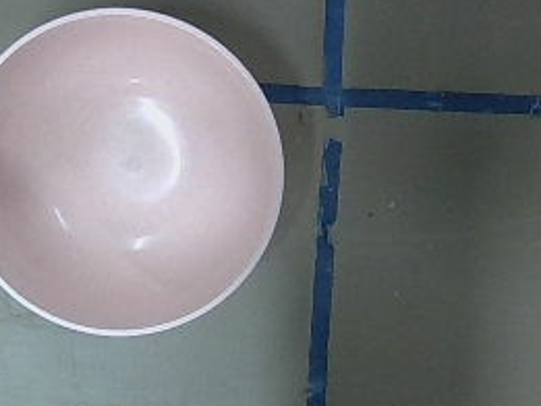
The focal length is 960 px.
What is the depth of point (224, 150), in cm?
48.0
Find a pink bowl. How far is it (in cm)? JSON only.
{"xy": [119, 152], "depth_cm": 49.4}
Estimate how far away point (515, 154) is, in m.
0.500
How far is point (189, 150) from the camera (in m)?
0.492
